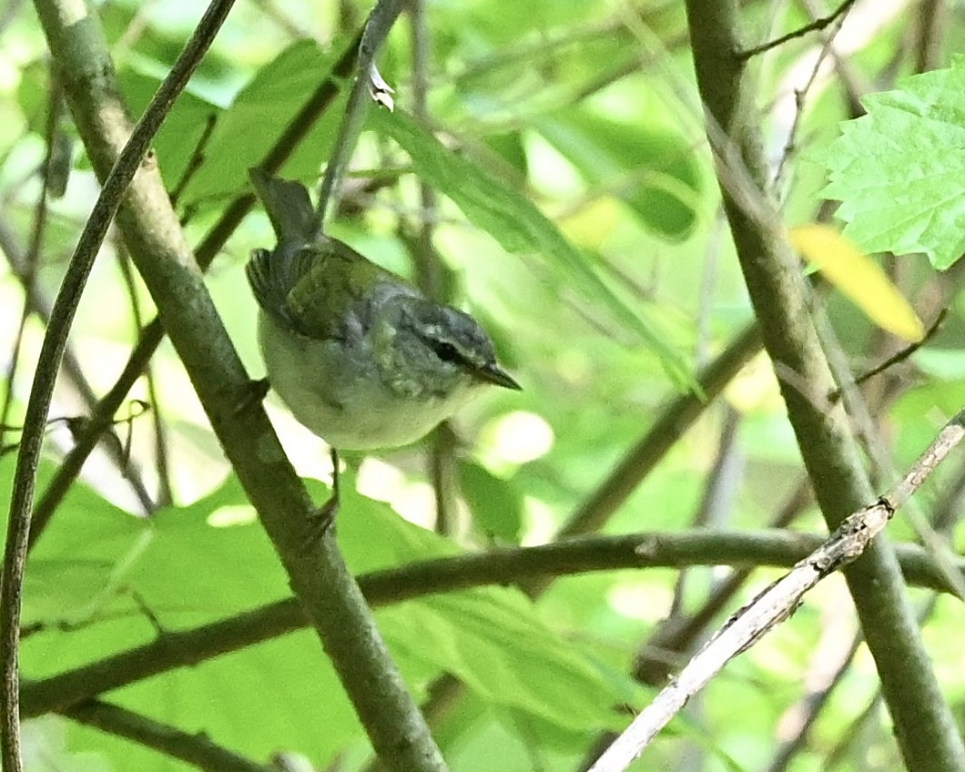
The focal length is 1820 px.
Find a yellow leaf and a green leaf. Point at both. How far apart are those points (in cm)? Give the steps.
Yellow leaf: at (857, 279), depth ≈ 41.8 cm
Green leaf: at (514, 223), depth ≈ 42.9 cm
Difference across the image ≈ 7.9 cm
Depth difference = 42.9 − 41.8 = 1.1 cm
Straight-line distance = √(difference across the image² + depth difference²) = √(7.9² + 1.1²) = 8.0 cm
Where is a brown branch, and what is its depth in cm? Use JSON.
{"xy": [155, 327], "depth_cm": 47.6}
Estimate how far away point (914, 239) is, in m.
0.38
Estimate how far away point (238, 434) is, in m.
0.45
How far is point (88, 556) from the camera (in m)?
0.52
